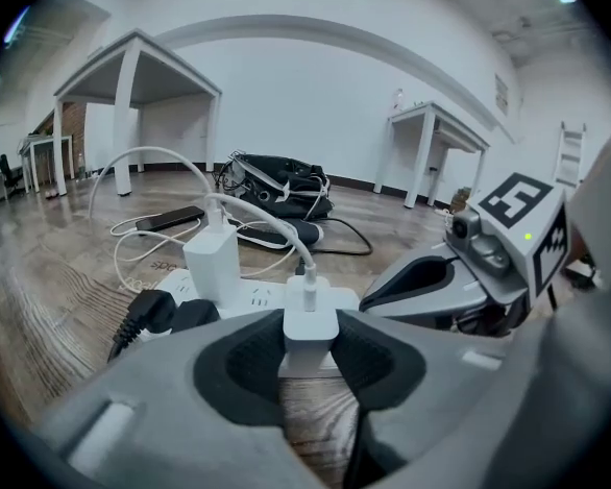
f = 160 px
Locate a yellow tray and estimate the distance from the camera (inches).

Not found.

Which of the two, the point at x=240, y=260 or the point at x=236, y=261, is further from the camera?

The point at x=240, y=260.

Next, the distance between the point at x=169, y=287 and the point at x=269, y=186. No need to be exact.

13 inches.

